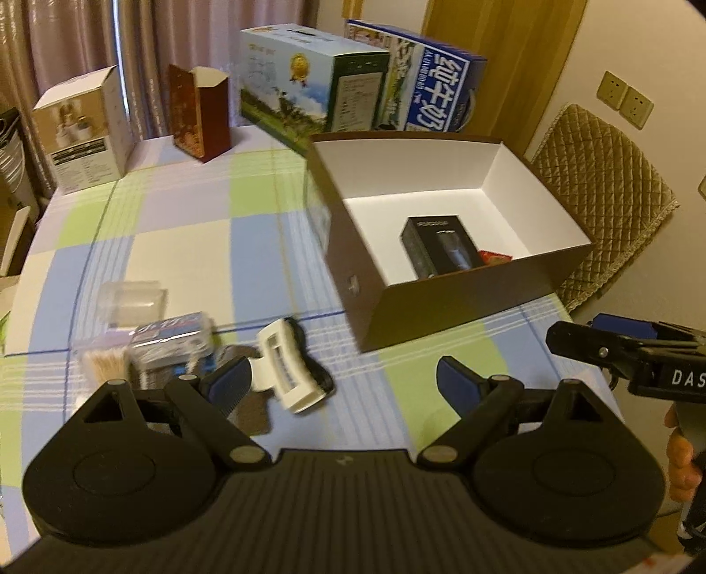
1. Find the depth of the surface at 606,141.
592 mm.
2. Estimate the distance from the camera to the surface at 127,122.
477 mm.
3. does the surface at 367,59 sit further than 200 mm away from the lens
Write 1 for yes and 0 for no.
1
4. the depth at the surface at 498,177?
525 mm.
5. I want to know how far the surface at 529,452 is from the camera.
55 mm.
6. Estimate how far the surface at 529,452 lies from the surface at 498,177 in the physical scene.
570 mm.
7. camera to the surface at 483,23 longer than camera to the surface at 565,194? Write 1 for yes and 0 for no.
0
